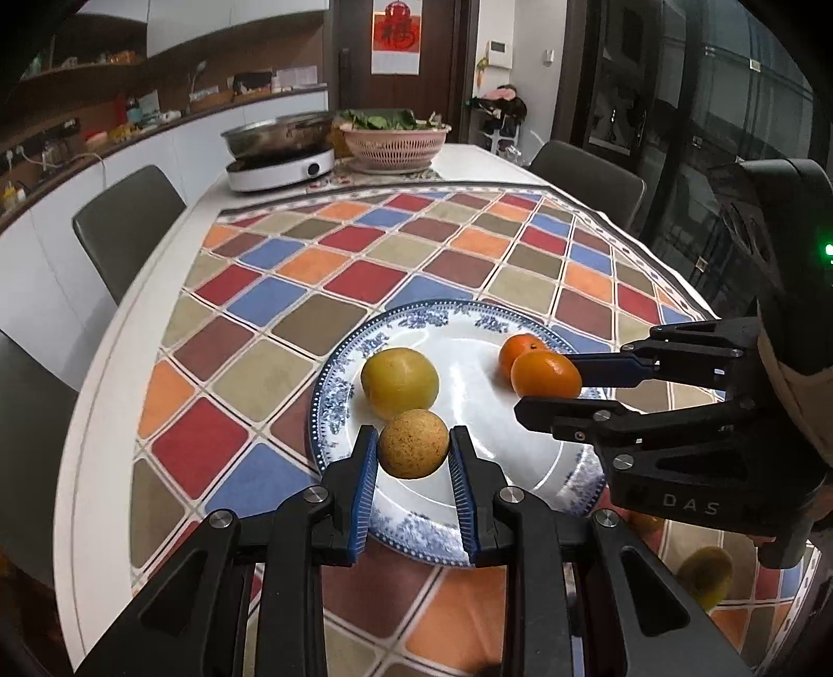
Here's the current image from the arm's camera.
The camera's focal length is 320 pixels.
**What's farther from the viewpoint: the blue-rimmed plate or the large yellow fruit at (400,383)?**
blue-rimmed plate

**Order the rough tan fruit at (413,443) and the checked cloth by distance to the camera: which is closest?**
rough tan fruit

